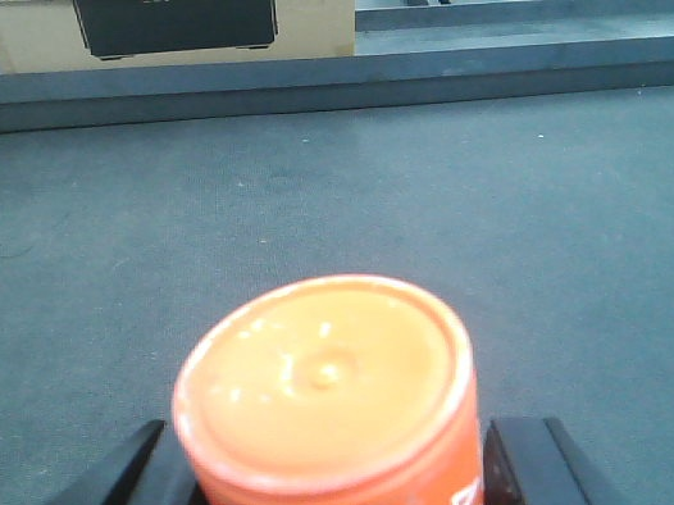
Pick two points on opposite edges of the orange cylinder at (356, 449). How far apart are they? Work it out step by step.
Physical size ≈ 4.6 cm
Edges: (189, 460), (480, 441)
Size in the image = sqrt((480 - 189)^2 + (460 - 441)^2) = 292 px
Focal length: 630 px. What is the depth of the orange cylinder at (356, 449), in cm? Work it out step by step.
Depth = focal length * physical size / size in the image = 630 * 4.6 / 292 = 9.9 cm
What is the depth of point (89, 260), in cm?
66.4
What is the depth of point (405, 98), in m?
0.91
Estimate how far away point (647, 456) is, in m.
0.49
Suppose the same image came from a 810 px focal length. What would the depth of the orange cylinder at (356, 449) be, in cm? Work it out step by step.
Depth = focal length * physical size / size in the image = 810 * 4.6 / 292 = 12.8 cm
